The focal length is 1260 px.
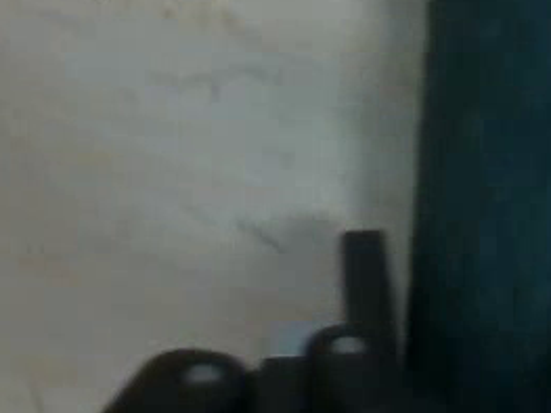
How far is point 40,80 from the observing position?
22.7 cm

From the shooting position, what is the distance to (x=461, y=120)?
18.0 cm

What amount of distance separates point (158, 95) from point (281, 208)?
0.030 metres

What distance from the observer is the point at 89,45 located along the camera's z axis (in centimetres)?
22.7

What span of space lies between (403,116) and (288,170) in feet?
0.074

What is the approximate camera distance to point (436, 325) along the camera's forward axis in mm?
182

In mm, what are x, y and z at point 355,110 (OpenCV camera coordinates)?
(14, -17, 223)

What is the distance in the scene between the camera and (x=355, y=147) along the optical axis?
0.223 metres

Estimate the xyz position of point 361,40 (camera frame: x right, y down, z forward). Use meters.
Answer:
(0.015, -0.030, 0.225)

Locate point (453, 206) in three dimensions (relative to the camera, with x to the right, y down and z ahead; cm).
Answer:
(2.5, 0.0, 18.0)

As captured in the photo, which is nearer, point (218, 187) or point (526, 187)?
point (526, 187)

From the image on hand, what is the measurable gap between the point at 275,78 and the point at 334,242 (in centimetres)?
3.1

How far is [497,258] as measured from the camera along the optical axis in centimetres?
17.7

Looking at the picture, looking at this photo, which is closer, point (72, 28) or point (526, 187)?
point (526, 187)

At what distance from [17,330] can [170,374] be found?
0.084 meters

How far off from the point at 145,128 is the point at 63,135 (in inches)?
0.57

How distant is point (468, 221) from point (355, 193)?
1.77 inches

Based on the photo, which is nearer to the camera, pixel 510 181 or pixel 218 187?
pixel 510 181

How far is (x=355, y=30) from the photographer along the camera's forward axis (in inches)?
8.87

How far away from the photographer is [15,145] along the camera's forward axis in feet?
0.740

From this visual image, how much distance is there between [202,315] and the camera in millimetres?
220
